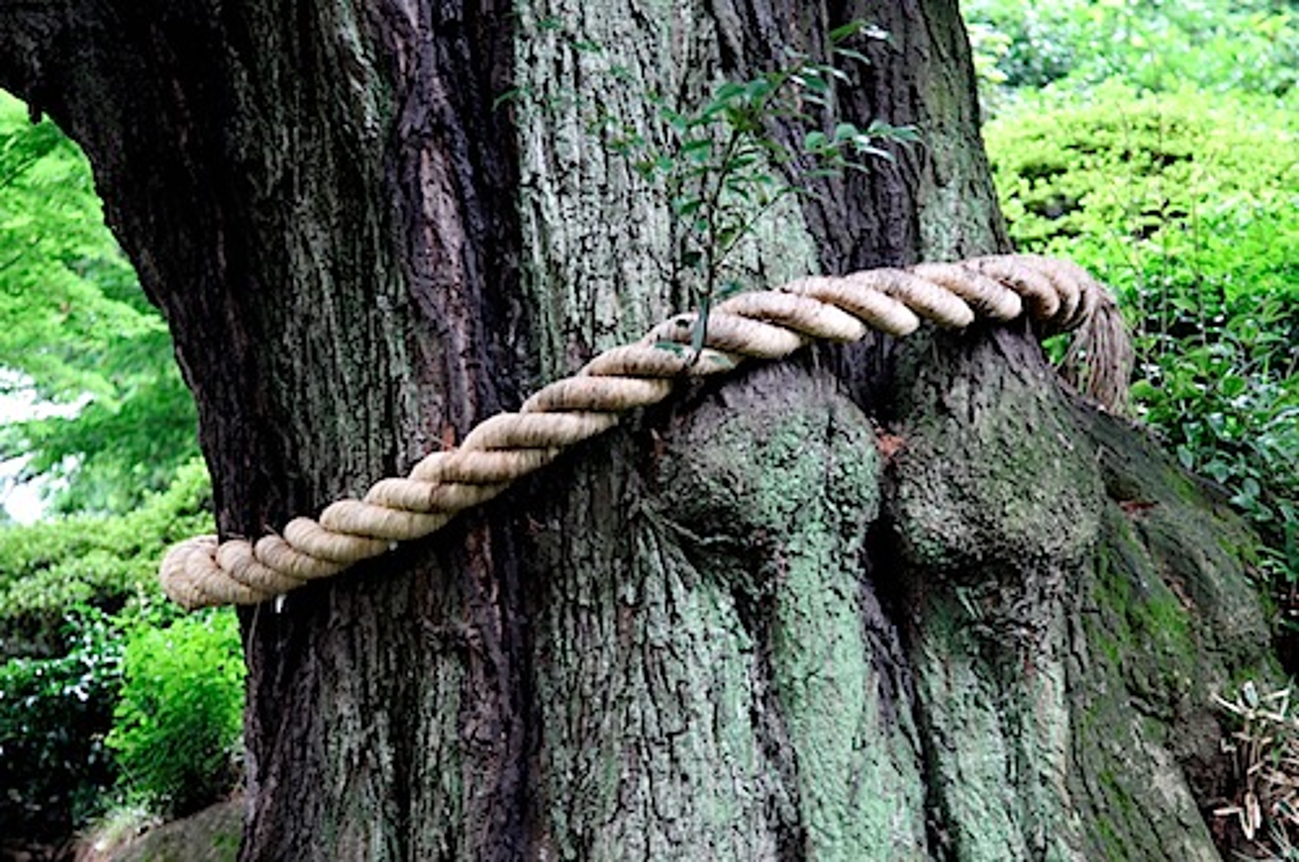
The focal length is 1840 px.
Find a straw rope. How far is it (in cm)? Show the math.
Pixel: (645, 388)
Opposite edges: (162, 575), (1082, 271)
Span in pixels = √((1082 - 162)² + (575 - 271)²) = 969 px
Physical span ≈ 152.7 cm
Depth = focal length × physical span / span in pixels = 1840 × 152.7 / 969 = 290.0 cm
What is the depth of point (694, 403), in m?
2.89
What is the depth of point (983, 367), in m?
3.09
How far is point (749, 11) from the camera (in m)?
3.16
